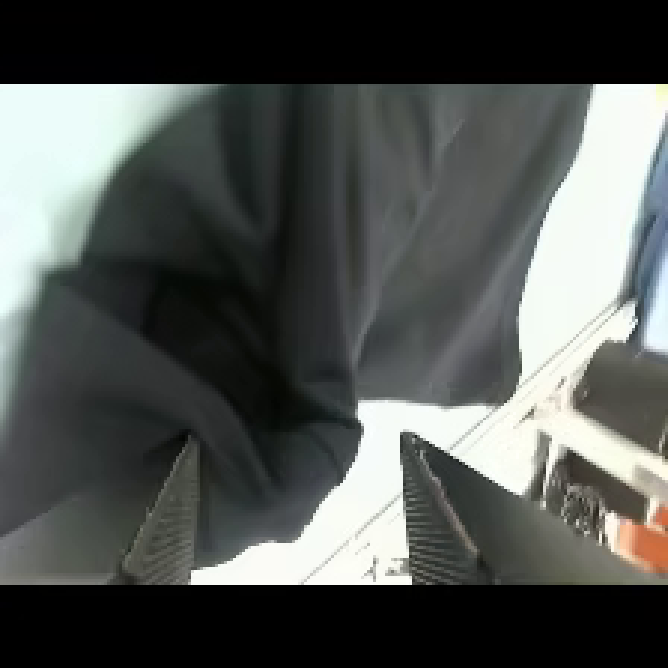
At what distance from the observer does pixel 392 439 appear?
375mm

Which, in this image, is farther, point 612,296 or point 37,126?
point 612,296

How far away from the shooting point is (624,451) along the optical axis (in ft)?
1.710

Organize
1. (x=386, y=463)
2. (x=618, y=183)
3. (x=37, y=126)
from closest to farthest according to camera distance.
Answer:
1. (x=37, y=126)
2. (x=386, y=463)
3. (x=618, y=183)

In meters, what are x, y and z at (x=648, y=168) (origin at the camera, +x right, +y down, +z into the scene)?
(0.276, -0.145, 0.586)

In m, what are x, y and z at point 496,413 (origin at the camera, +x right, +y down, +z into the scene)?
(0.122, 0.045, 0.474)

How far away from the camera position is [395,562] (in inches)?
16.26

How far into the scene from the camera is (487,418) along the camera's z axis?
0.464 metres

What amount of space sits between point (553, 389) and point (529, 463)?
0.061 m

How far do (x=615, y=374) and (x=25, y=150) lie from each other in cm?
51.7

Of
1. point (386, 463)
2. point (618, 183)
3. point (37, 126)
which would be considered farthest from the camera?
point (618, 183)

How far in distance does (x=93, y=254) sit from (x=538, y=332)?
0.362 meters

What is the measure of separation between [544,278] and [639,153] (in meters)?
0.165

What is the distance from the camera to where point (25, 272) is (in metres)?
0.195

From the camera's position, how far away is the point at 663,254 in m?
0.625

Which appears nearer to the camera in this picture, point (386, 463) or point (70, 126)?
point (70, 126)

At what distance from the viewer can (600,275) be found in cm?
56.8

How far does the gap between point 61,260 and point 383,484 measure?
0.232 metres

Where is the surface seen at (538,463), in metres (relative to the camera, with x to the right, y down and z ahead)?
(0.181, 0.094, 0.572)

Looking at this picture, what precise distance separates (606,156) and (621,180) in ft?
0.157

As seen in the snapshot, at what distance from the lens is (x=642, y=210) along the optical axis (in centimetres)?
60.6

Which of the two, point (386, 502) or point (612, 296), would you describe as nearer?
point (386, 502)

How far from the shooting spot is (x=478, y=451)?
1.528ft
